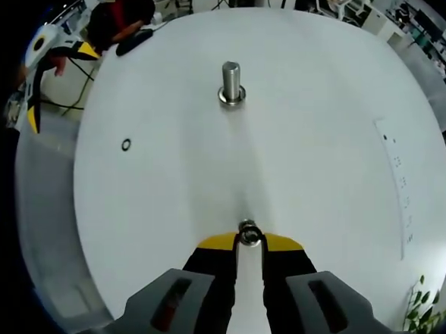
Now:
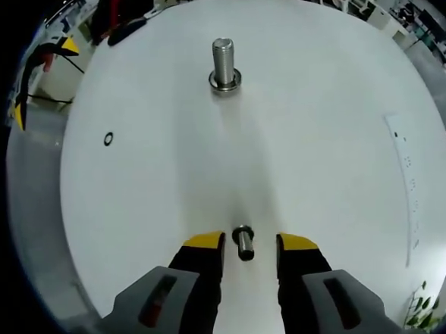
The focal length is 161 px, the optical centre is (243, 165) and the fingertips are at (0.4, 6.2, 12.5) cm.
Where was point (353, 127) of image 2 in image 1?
[344, 133]
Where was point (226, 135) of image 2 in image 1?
[233, 144]
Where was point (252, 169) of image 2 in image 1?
[254, 175]
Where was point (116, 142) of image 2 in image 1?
[132, 148]
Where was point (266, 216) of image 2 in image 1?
[267, 218]
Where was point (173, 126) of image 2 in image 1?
[186, 135]
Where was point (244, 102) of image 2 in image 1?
[248, 113]
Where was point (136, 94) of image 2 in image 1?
[150, 104]
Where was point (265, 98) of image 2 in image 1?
[265, 110]
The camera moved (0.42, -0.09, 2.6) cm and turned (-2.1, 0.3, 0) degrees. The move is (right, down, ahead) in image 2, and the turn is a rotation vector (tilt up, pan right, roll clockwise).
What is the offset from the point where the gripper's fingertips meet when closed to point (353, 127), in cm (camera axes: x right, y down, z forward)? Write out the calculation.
Same point in image 1: (344, 133)
Lens distortion: too large to triangulate
Estimated depth ≈ 17.3 cm
Right of the camera ≈ 14.4 cm
Down from the camera ≈ -4.9 cm
From the fingertips = (right, down, depth) - fingertips = (14.4, -4.9, 17.3) - (0.4, 6.2, 12.5) = (14.0, -11.1, 4.8) cm
If I closed now, would that point be between the fingertips? no
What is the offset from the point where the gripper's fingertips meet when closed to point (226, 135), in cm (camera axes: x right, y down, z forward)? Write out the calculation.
Same point in image 1: (233, 144)
Lens distortion: small
With the camera's turn undone = (233, 144) rotated by (2.1, -0.3, 0) degrees = (232, 138)
Disparity in x = 232 - 226 = 6 px, too small to triangulate
Estimated depth ≈ 16.2 cm
Right of the camera = (x - centre x) · depth / focal length = (226 - 243) · 16.2 / 161 = -1.7 cm
Down from the camera = (y - centre y) · depth / focal length = (135 - 165) · 16.2 / 161 = -3.0 cm
From the fingertips = (right, down, depth) - fingertips = (-1.7, -3.0, 16.2) - (0.4, 6.2, 12.5) = (-2.1, -9.2, 3.7) cm
If I closed now, would that point be between the fingertips? no
